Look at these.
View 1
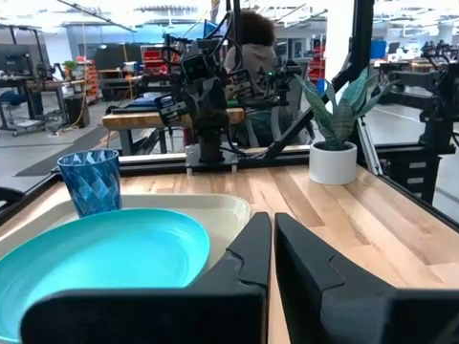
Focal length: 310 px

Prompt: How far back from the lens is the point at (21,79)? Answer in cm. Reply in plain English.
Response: I'd say 512.1 cm.

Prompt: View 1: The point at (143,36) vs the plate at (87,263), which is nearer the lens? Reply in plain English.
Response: The plate at (87,263) is closest.

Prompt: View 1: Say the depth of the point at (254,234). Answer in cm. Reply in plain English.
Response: The point at (254,234) sits about 8.6 cm away.

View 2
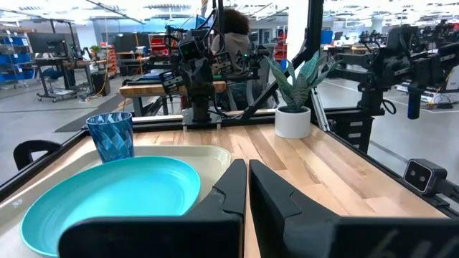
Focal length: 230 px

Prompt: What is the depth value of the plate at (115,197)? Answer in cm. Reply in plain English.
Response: The plate at (115,197) sits about 40.6 cm away.

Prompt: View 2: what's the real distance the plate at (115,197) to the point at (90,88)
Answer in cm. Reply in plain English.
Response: I'd say 559.1 cm.

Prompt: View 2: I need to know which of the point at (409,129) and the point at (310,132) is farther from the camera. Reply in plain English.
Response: The point at (409,129), I'd say.

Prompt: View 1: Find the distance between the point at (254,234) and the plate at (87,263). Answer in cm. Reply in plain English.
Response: I'd say 39.7 cm.

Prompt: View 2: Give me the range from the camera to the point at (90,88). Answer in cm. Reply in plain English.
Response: It's roughly 507.7 cm from the lens.

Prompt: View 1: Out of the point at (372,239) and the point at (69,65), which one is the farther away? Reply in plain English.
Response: The point at (69,65) is further.

